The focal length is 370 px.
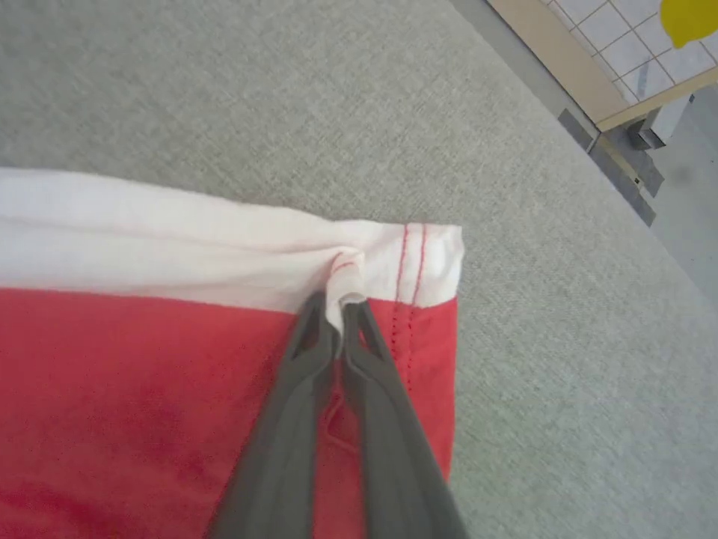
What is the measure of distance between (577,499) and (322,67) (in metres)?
0.157

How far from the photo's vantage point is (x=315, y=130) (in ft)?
0.347

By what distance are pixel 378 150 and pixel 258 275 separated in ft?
0.173

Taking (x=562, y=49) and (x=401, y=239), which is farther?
(x=562, y=49)

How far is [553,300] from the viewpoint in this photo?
0.423 ft

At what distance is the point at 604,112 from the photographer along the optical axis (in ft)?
1.978

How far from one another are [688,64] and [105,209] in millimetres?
662

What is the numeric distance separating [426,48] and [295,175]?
0.221 ft

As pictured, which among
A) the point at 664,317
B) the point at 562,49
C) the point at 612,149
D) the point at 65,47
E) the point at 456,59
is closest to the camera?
the point at 65,47

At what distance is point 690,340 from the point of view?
15.6 centimetres

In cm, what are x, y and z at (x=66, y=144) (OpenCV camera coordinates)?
(-7.0, -3.0, 8.1)

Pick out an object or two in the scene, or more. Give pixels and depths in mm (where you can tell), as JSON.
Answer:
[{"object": "wooden-framed tiled barrier", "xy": [592, 75], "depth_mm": 568}, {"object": "garment", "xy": [69, 374]}]

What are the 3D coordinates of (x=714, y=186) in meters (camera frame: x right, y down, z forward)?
(0.664, -0.156, 0.728)

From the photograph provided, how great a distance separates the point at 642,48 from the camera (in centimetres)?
49.6

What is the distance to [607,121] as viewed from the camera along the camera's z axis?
613 mm

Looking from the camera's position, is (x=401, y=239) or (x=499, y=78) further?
(x=499, y=78)

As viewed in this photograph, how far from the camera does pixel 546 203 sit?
135 millimetres

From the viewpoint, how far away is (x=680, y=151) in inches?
27.84
